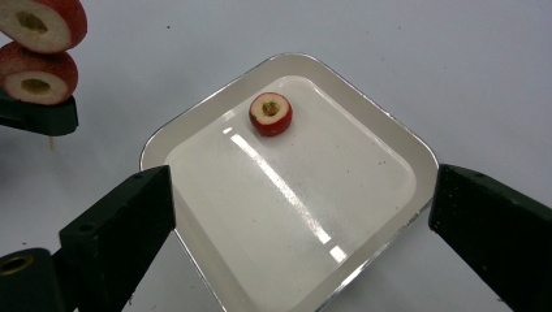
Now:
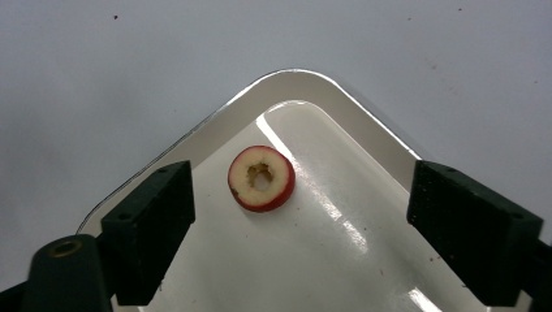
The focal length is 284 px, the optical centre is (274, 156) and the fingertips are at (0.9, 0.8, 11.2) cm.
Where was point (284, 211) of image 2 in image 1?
[284, 137]
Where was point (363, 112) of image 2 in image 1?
[341, 81]
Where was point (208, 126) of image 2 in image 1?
[237, 84]
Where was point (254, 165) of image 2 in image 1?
[266, 103]
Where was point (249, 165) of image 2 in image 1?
[263, 103]
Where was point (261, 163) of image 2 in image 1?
[271, 102]
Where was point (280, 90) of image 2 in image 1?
[283, 67]
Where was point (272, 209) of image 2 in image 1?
[276, 135]
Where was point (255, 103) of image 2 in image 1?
[267, 74]
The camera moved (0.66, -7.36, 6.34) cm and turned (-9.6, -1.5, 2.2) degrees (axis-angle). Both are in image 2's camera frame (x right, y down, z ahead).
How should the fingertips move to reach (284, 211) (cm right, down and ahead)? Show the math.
Same point in image 1: (284, 137)
Lens distortion: small
With the camera's turn undone = (284, 137) rotated by (9.6, 1.5, -2.2) degrees = (290, 88)
Disparity in y = 88 − 211 = -123 px
Pixels from centre = 88 − 156 = -68 px
Depth = (focal length × move down − pixels from centre × move ahead) / disparity = (284 × (-7.36) − (-68) × 6.34) / (-123) = (-2090.24 − (-431.12)) / (-123) = -1659.12 / (-123) = 13.5 cm
Right of the camera = (x − centre x) × depth / focal length = (284 − 274) × 13.5 / 284 = 0.5 cm
Down from the camera = (y − centre y) × depth / focal length = (211 − 156) × 13.5 / 284 = 2.6 cm
Offset = (right, down, depth) − fingertips = (0.5, 2.6, 13.5) − (0.9, 0.8, 11.2) = (-0.4, 1.8, 2.3) cm
Would closing now pinch that exact spot? no
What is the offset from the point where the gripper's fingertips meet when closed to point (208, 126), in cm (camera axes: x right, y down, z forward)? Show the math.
Same point in image 1: (237, 84)
Lens distortion: small
With the camera's turn undone = (237, 84) rotated by (9.6, 1.5, -2.2) degrees = (239, 32)
Disparity in y = 32 − 126 = -94 px
Pixels from centre = 32 − 156 = -124 px
Depth = (focal length × move down − pixels from centre × move ahead) / disparity = (284 × (-7.36) − (-124) × 6.34) / (-94) = (-2090.24 − (-786.16)) / (-94) = -1304.08 / (-94) = 13.9 cm
Right of the camera = (x − centre x) × depth / focal length = (208 − 274) × 13.9 / 284 = -3.2 cm
Down from the camera = (y − centre y) × depth / focal length = (126 − 156) × 13.9 / 284 = -1.5 cm
Offset = (right, down, depth) − fingertips = (-3.2, -1.5, 13.9) − (0.9, 0.8, 11.2) = (-4.1, -2.3, 2.7) cm
Would closing now pinch that exact spot? no
